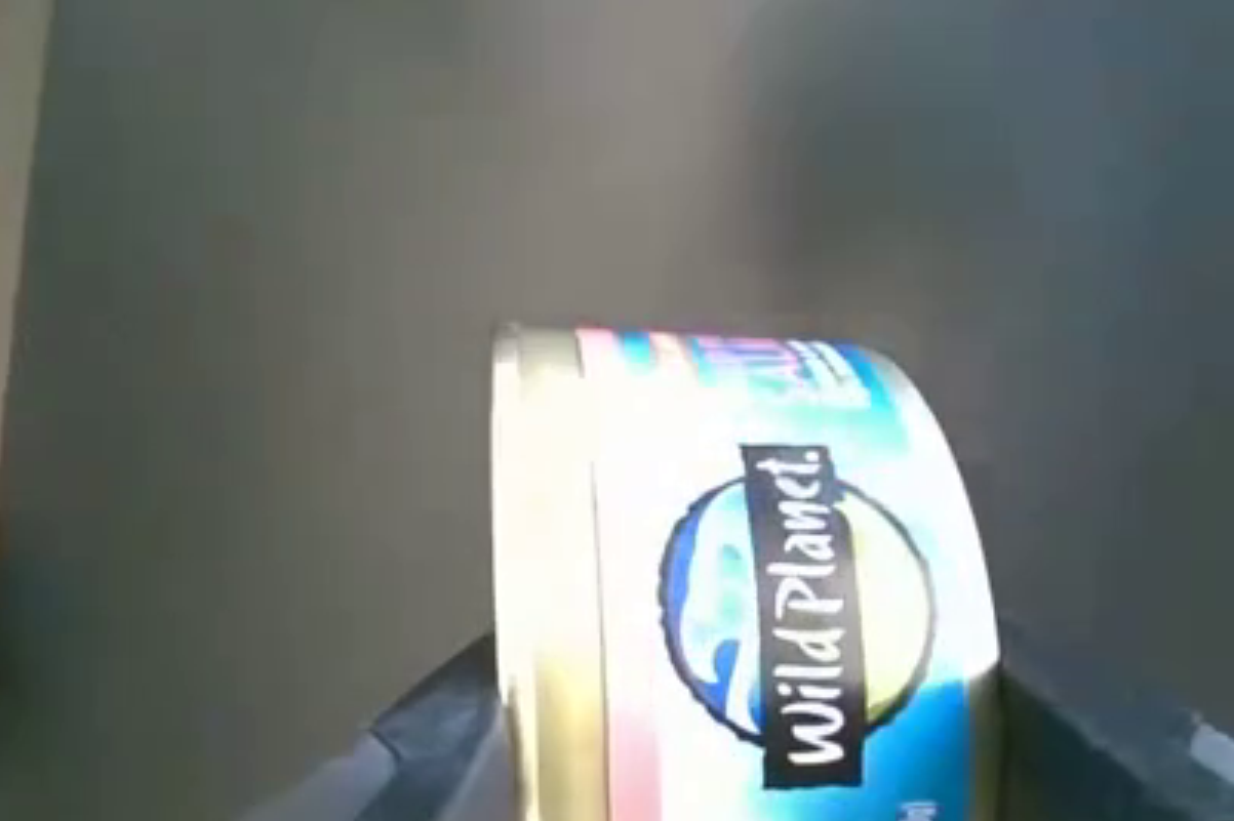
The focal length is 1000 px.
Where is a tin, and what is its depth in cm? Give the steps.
Location: (743, 591)
Opposite edges: (503, 678), (992, 678)
Span in pixels = 992 - 503 = 489 px
Real span: about 4.1 cm
Distance from the camera = focal length * real span / span in pixels = 1000 * 4.1 / 489 = 8.4 cm
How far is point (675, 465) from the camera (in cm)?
8.7
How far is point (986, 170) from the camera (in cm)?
25.7
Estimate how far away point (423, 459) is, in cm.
27.8
